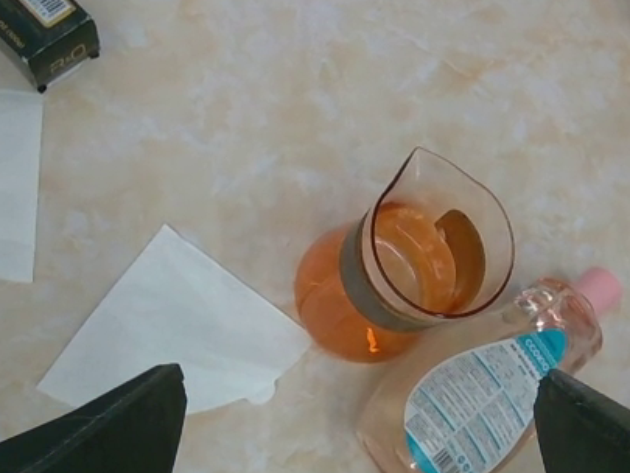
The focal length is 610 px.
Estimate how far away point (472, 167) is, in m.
0.440
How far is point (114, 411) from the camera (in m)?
0.111
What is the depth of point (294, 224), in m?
0.394
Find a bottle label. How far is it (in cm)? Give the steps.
Location: (470, 408)
Edge pixels: (439, 365), (526, 425)
Size in the image = sqrt((526 - 439)^2 + (425 - 365)^2) = 106 px
True size ≈ 6.5 cm
Depth = focal length * true size / size in the image = 610 * 6.5 / 106 = 37.4 cm
